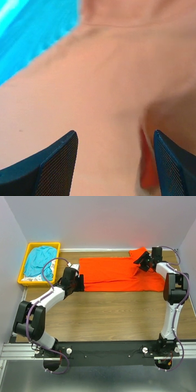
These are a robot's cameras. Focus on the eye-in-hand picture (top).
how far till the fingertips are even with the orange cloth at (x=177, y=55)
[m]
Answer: Roughly 0.047 m ahead of the tips.
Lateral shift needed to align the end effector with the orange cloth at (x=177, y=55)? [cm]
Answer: Around 4.6 cm to the right.
